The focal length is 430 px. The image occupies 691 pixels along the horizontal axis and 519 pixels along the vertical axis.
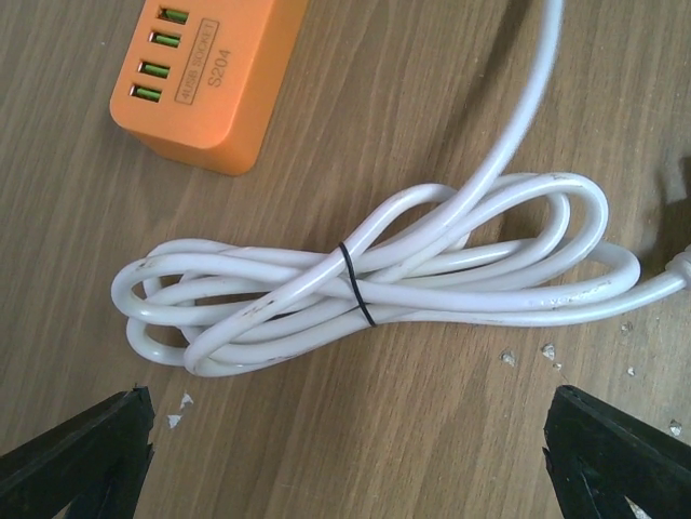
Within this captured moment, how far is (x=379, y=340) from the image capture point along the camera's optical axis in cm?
16.8

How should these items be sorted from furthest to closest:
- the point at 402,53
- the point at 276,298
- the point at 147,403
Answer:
the point at 402,53
the point at 276,298
the point at 147,403

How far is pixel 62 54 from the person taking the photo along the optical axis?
0.643 feet

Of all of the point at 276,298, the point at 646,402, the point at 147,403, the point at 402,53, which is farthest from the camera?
the point at 402,53

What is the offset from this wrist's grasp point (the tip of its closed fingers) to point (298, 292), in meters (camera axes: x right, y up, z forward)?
(-0.015, 0.025, 0.040)

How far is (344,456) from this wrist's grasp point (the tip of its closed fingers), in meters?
0.081

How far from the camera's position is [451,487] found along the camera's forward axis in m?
0.159

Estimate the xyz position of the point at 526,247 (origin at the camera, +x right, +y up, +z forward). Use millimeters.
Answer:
(66, 6, 153)

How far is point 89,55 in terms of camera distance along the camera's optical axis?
0.638ft

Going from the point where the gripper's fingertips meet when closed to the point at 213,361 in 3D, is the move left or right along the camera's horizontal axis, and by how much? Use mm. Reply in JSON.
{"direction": "left", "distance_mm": 47}

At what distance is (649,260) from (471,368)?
0.260 ft

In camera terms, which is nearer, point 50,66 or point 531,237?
point 531,237

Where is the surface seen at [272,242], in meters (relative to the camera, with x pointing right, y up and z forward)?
(-0.030, 0.009, 0.176)

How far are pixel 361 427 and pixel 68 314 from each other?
0.442 ft

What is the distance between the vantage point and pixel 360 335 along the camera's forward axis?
0.554 feet

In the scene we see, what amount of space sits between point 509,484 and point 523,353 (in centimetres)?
4.9

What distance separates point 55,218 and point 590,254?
0.221 m

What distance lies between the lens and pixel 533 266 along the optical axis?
0.149 meters

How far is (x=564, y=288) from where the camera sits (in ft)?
0.424

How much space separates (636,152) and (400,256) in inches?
4.19

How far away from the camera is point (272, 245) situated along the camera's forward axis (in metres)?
0.176

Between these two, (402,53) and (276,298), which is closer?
(276,298)

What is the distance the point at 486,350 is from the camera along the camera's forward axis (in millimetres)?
163

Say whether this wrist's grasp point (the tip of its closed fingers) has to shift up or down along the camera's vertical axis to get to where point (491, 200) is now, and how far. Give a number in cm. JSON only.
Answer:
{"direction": "up", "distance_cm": 5.5}

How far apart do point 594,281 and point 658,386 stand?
0.062 m

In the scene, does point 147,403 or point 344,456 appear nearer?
point 147,403

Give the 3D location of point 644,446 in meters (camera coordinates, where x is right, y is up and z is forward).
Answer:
(0.047, -0.028, 0.065)
